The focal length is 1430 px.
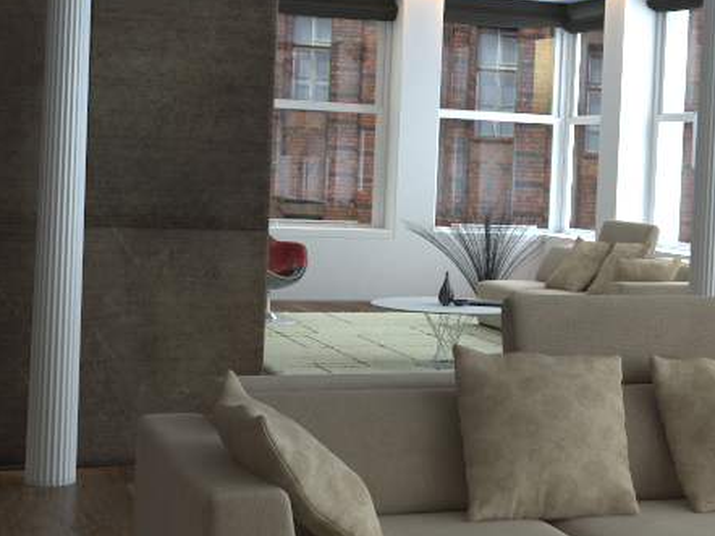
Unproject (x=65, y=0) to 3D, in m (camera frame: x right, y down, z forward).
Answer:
(-1.12, -1.04, 5.66)

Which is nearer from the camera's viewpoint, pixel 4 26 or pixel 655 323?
pixel 655 323

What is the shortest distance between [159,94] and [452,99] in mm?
8191

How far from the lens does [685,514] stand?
12.7ft

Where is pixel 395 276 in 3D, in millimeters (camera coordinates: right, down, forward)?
(365, 74, 13636)

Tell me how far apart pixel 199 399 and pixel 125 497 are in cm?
73

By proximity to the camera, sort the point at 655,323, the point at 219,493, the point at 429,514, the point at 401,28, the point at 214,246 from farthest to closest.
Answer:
1. the point at 401,28
2. the point at 214,246
3. the point at 655,323
4. the point at 429,514
5. the point at 219,493

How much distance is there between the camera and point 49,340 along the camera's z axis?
575 cm

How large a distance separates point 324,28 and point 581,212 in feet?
10.1

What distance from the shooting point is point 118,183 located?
19.9 feet

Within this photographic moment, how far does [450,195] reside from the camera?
1408 centimetres

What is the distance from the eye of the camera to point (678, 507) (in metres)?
3.94

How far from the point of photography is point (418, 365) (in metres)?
9.31

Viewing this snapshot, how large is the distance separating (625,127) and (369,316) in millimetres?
2830

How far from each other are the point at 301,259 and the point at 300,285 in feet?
5.41

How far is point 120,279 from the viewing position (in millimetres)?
6113

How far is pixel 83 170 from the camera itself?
227 inches

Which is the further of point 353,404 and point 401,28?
point 401,28

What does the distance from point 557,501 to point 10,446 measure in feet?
9.71

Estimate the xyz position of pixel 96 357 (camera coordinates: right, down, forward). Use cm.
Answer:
(-107, 36, 612)

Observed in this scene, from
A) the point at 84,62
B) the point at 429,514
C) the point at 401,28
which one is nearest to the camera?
the point at 429,514

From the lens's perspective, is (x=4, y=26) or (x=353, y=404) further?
(x=4, y=26)

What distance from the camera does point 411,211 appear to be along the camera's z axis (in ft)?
44.7
